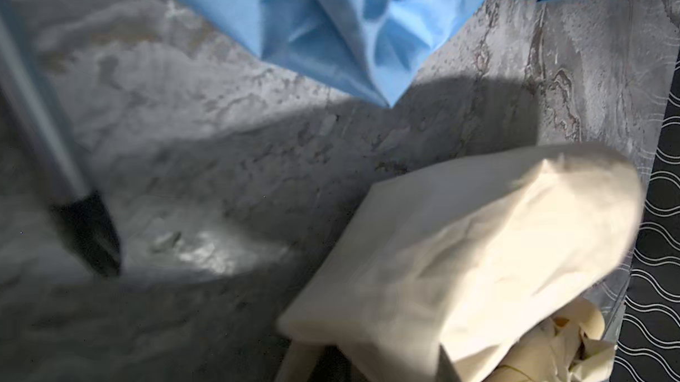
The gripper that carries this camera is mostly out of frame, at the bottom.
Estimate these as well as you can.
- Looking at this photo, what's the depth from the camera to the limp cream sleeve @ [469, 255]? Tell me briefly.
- 0.088 metres.
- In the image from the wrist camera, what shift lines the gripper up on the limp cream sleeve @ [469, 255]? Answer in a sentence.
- Shift 0.019 metres right and 0.029 metres up.
